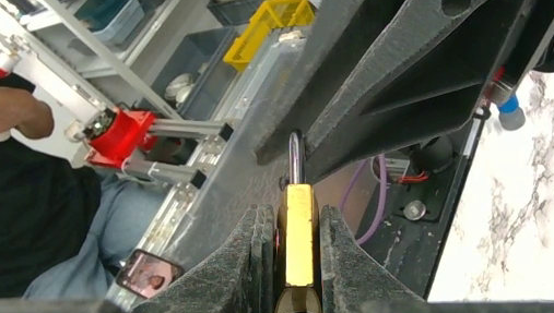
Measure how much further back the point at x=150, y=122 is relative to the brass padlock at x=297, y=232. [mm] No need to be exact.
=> 1036
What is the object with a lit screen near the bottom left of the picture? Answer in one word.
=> Phone
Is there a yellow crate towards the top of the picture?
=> Yes, there is.
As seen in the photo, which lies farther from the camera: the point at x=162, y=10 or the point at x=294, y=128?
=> point at x=162, y=10
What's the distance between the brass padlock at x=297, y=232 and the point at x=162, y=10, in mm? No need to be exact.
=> 2298
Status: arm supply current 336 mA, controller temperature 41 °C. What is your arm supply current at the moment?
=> My arm supply current is 336 mA.
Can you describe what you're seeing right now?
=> I see a brass-colored padlock between my gripper's dark fingers, with a large black part behind it, a person sitting on the left, and shelves and bins in the background.
